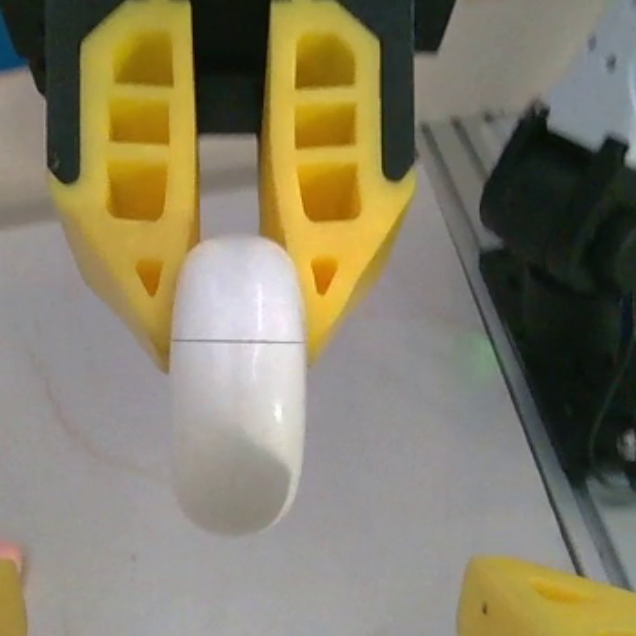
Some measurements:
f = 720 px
Can you estimate how long the slippery charging case at (233,413) is, in inches?
Approximately 1.8 inches.
how wide would u say the slippery charging case at (233,413) is
Give it in inches.
I'd estimate 0.8 inches.
In this picture, how far from the camera is the slippery charging case at (233,413), in inches?
Around 3.8 inches.
